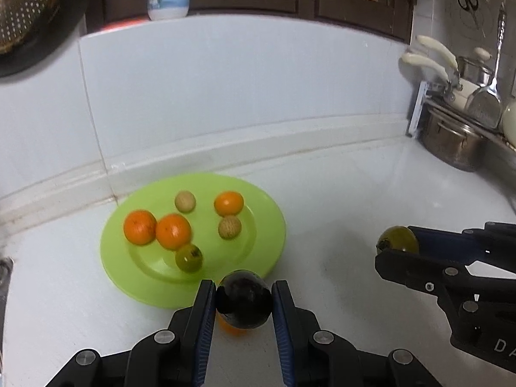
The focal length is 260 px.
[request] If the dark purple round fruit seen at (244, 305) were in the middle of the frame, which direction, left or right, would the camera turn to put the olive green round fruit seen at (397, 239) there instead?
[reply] Right
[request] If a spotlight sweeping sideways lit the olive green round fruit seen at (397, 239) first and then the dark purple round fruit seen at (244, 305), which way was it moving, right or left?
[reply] Left
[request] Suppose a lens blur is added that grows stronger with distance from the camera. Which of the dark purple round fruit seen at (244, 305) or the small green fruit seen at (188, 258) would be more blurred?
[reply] The small green fruit
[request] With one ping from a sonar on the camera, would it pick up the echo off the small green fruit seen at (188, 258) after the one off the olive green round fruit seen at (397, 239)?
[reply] Yes
